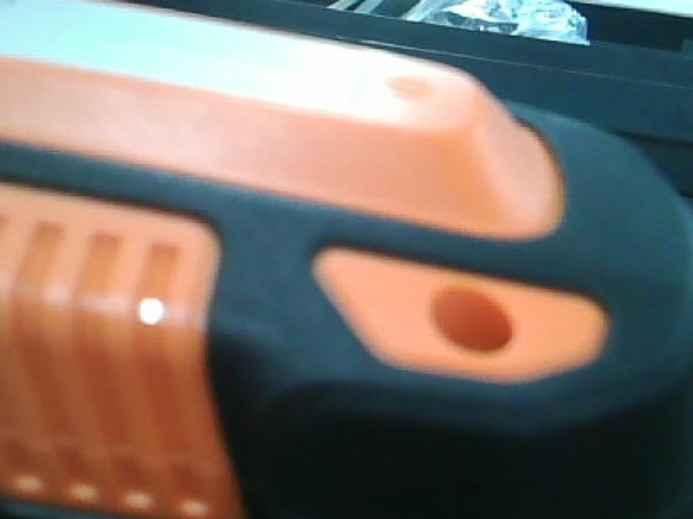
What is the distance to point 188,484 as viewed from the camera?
0.218 ft

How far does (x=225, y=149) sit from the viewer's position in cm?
7.2

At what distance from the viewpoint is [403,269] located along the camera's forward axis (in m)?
0.07

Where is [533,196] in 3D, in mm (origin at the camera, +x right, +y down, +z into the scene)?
(16, -5, 72)

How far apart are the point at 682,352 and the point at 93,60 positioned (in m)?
0.06

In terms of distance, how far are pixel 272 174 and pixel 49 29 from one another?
0.03 m

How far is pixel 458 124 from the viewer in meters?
0.07

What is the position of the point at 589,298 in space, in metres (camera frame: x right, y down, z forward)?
(0.018, 0.003, 0.064)

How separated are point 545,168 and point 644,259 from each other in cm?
1.3

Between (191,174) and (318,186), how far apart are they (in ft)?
0.04

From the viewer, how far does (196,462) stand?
0.07 metres

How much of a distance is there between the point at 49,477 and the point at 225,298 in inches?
0.86

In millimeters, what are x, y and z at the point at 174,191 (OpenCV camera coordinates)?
(-14, -6, 68)

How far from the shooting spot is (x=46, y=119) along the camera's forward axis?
0.236 feet

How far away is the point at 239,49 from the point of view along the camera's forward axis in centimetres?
8.9

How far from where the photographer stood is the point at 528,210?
0.231ft

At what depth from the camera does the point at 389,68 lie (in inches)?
3.39

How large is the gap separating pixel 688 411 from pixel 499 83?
0.62 metres
